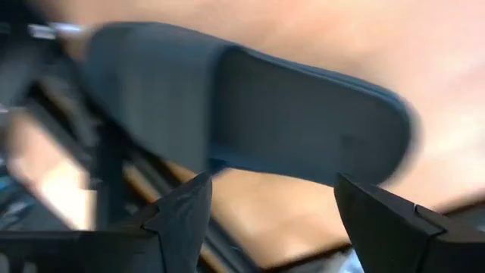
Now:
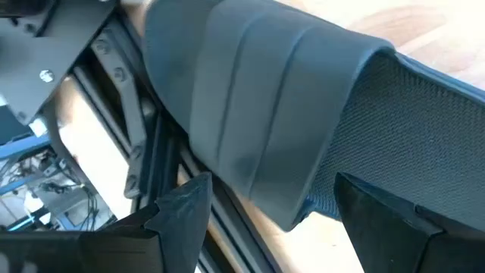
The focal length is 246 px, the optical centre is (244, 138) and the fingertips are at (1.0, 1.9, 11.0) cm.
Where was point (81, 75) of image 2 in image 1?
[33, 102]
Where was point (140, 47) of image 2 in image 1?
[81, 70]
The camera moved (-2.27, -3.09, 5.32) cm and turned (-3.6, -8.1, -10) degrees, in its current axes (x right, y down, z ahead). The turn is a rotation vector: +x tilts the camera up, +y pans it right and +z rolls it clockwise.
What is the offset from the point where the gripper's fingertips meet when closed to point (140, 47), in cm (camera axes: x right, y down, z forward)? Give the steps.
In image 1: (81, 70)
Lens distortion: small, but the parallax is too slight for a reliable depth
Depth by eye ≈ 16.1 cm
Right of the camera = (x - centre x) * depth / focal length = (140 - 244) * 16.1 / 246 = -6.8 cm
Down from the camera = (y - centre y) * depth / focal length = (47 - 138) * 16.1 / 246 = -6.0 cm
Offset = (right, down, depth) - fingertips = (-6.8, -6.0, 16.1) - (1.0, 1.9, 11.0) = (-7.8, -7.9, 5.1) cm
Would the fingertips close on that exact spot? no
